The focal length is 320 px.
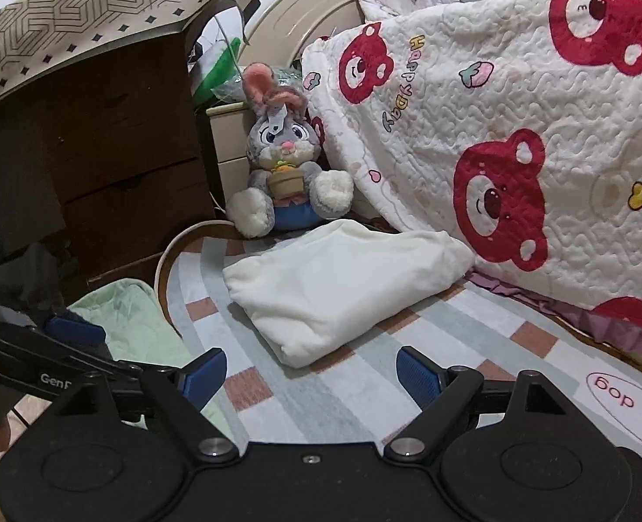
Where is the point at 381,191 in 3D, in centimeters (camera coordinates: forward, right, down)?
(78.4, 15.1, -17.1)

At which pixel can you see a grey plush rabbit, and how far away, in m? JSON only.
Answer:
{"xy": [285, 172], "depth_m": 0.757}

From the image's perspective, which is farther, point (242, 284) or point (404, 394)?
point (242, 284)

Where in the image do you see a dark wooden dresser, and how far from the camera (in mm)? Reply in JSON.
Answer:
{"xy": [97, 150], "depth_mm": 534}

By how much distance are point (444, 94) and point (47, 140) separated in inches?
32.02

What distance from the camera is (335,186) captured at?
0.792 m

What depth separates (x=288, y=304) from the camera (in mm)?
467

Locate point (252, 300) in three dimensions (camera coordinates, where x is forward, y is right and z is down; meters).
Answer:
(0.512, -0.110, 0.062)

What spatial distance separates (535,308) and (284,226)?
631 mm

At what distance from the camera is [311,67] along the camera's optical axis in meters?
0.912

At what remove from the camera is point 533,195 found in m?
0.449

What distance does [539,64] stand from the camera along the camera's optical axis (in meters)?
0.367

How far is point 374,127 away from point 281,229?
36.0 cm

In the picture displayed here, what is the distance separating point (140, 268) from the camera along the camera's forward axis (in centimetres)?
67.3

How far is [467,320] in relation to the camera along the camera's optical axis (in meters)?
0.491

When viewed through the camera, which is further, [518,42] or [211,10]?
[211,10]

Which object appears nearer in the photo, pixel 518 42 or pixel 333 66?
pixel 518 42

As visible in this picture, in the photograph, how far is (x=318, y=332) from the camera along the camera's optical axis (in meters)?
0.430

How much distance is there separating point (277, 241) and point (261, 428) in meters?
0.564
